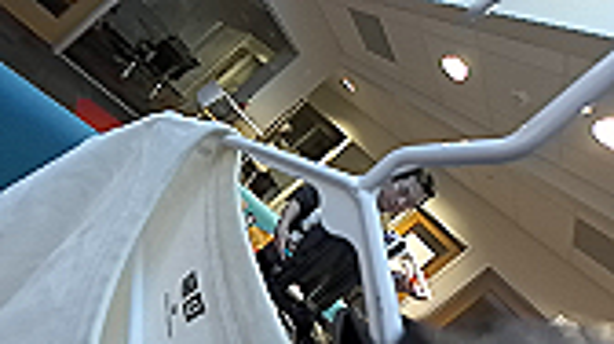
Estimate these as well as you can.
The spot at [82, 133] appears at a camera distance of 1037 mm.
